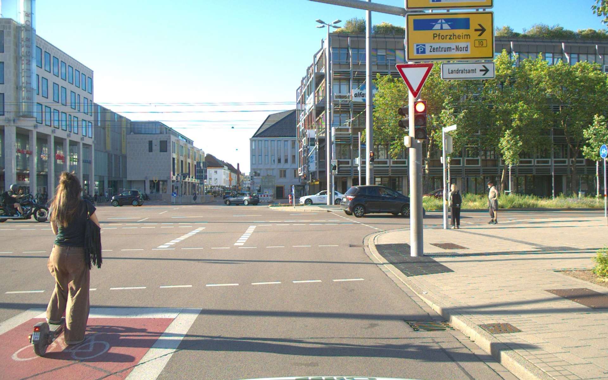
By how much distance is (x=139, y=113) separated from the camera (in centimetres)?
3596

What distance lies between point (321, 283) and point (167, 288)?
237 centimetres

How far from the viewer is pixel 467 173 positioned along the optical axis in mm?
68769

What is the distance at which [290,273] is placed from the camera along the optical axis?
9076 mm

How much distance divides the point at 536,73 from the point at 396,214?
39075 mm

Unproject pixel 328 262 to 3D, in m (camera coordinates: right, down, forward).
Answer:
(0.39, 1.46, 10.37)

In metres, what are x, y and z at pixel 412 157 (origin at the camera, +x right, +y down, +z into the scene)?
(13.54, -3.67, 66.88)

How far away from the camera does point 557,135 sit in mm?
69439

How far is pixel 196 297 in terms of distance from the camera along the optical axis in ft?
23.3

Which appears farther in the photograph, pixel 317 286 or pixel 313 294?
pixel 317 286

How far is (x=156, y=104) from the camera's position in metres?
33.1

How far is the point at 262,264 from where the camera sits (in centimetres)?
1008

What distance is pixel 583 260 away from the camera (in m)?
9.64

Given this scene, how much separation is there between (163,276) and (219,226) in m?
11.1

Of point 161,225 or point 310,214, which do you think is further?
point 310,214

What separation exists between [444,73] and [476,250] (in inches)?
158

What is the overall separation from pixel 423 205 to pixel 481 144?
38.6 metres

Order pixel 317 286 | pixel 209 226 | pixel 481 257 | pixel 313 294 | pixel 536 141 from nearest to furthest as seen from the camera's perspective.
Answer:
pixel 313 294, pixel 317 286, pixel 481 257, pixel 209 226, pixel 536 141

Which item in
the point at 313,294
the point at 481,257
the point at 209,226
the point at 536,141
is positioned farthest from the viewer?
the point at 536,141

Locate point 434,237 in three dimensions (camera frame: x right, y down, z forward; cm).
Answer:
(369, 141, 1504)

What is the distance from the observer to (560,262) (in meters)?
9.48

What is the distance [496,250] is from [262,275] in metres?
5.95

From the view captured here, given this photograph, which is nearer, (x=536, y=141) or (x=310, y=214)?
(x=310, y=214)
